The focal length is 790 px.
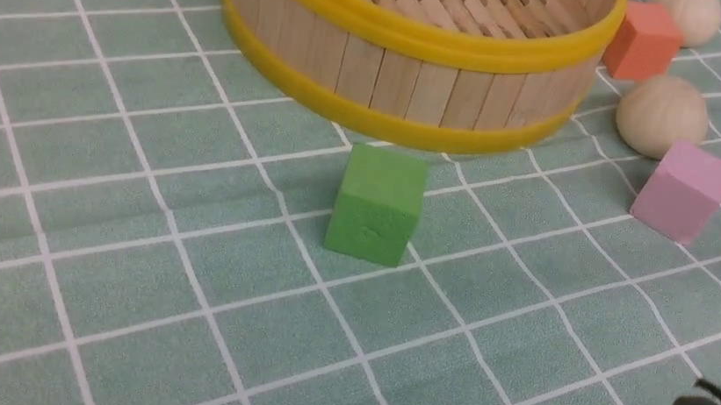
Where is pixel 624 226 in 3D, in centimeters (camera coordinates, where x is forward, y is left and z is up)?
(39.1, -13.3, -1.2)

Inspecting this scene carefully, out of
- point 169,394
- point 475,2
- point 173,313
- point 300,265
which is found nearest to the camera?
point 169,394

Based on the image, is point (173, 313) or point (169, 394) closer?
point (169, 394)

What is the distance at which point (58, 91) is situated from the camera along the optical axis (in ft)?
1.213

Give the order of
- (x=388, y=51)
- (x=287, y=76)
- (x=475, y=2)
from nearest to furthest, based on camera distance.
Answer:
1. (x=388, y=51)
2. (x=287, y=76)
3. (x=475, y=2)

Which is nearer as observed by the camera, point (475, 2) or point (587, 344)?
point (587, 344)

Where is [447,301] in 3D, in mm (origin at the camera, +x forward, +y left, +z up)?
(330, -37, -42)

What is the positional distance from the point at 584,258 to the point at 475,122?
85 mm

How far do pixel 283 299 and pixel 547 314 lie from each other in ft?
0.375

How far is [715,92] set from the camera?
1.666 ft

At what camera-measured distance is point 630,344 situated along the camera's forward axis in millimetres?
335

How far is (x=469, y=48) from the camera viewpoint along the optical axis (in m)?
0.361

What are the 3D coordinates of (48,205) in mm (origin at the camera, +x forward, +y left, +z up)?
(321, 122, -2)

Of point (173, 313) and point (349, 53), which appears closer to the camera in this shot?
point (173, 313)

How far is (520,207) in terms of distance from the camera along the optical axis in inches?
15.10

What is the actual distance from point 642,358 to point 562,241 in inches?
2.71

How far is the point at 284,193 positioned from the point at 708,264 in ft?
0.693

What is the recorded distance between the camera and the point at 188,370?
11.08 inches

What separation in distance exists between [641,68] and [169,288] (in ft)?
1.082

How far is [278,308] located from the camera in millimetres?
310

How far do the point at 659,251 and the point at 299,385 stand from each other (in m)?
0.201

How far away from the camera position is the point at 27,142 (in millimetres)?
343

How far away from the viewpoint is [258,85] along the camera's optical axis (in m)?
0.406
